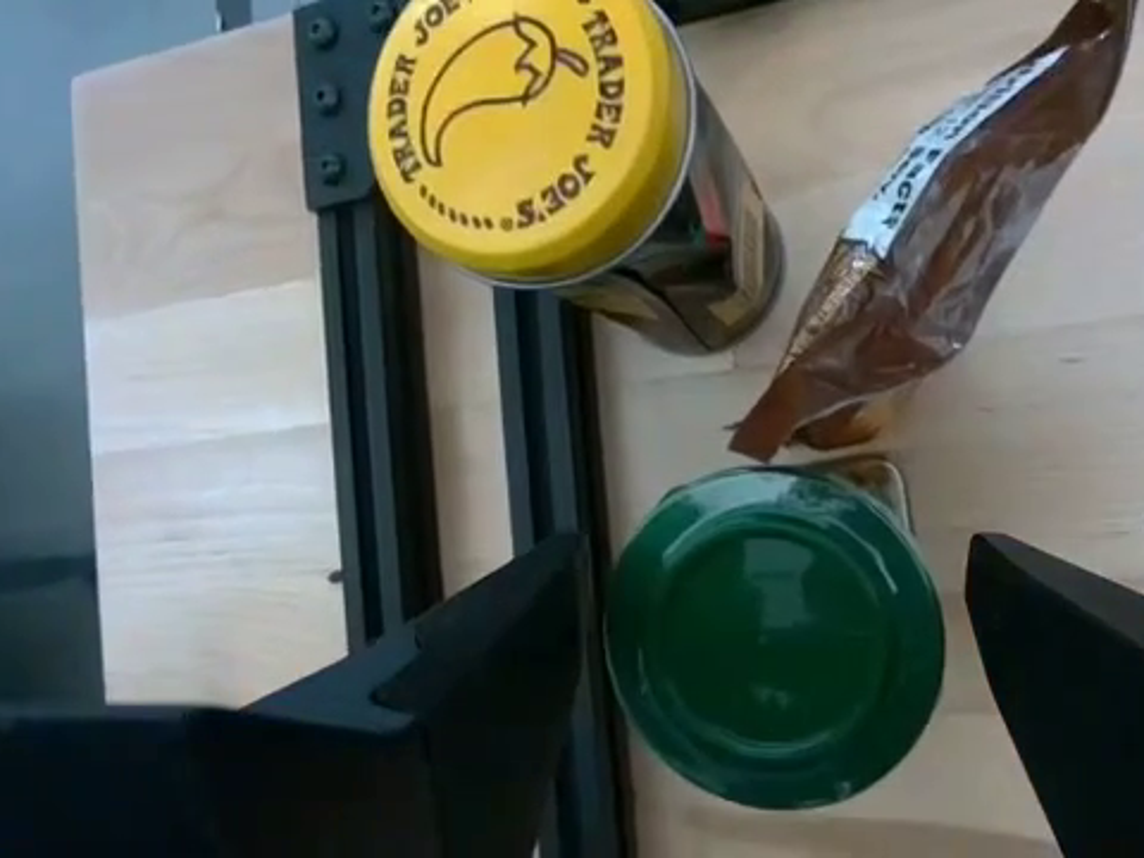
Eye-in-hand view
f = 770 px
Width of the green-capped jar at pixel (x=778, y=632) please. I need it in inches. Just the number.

1.7

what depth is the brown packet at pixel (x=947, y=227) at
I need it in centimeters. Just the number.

9.9

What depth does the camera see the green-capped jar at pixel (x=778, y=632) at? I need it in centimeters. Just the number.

9.8

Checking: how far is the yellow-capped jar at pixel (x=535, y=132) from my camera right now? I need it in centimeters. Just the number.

10.8

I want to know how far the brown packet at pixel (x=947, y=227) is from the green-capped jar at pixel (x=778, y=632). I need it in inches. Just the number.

2.2

